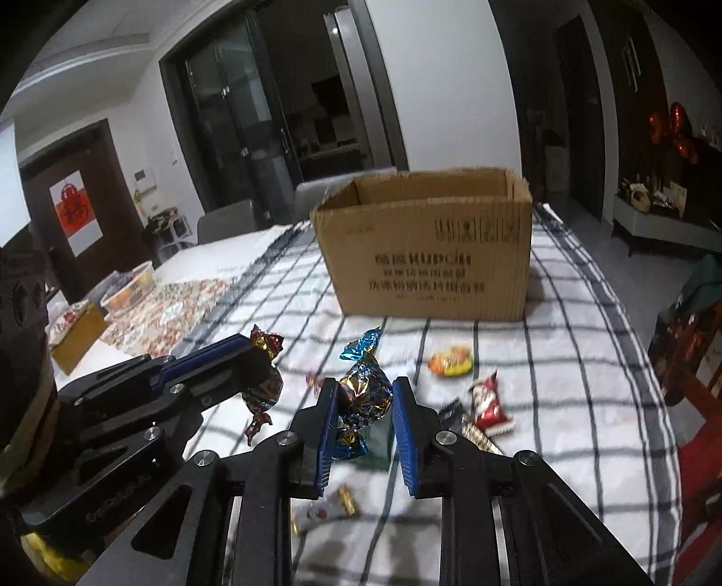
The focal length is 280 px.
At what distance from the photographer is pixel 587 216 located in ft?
6.594

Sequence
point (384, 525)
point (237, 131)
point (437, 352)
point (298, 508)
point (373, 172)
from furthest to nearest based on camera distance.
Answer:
point (237, 131), point (373, 172), point (437, 352), point (298, 508), point (384, 525)

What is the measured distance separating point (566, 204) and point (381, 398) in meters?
3.306

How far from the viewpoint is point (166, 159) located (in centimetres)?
155.5

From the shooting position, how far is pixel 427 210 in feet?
0.796

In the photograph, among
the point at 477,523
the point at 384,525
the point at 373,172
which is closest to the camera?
the point at 477,523

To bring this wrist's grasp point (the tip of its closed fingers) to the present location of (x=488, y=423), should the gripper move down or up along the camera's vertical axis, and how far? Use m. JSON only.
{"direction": "down", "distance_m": 0.057}

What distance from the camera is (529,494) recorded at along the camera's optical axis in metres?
0.049

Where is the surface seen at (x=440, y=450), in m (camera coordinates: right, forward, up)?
(0.022, 0.073, -0.042)

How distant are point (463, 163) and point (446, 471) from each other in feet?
4.768

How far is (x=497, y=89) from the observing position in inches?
34.73

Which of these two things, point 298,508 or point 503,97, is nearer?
point 298,508

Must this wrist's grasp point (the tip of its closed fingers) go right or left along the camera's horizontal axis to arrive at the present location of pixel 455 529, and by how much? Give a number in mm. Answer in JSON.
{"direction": "right", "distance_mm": 18}

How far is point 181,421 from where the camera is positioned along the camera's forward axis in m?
0.076

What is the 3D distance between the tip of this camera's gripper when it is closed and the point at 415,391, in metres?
0.147

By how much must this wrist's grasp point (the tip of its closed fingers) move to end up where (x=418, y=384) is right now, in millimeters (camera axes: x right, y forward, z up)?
(52, 137, -37)

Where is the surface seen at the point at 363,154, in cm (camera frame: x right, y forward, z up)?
(-1.0, 154.7, 97.4)

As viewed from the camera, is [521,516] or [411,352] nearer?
[521,516]

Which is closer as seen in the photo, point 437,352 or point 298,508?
point 298,508

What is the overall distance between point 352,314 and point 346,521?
10.17 inches

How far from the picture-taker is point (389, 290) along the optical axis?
0.323 m

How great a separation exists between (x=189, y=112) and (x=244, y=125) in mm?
588

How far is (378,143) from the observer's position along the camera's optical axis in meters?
1.383

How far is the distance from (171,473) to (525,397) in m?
0.265

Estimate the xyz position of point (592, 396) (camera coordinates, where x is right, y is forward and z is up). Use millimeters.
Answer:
(218, 191, -83)

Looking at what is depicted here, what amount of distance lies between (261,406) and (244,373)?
3.1 cm

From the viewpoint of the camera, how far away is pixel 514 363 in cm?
25.4
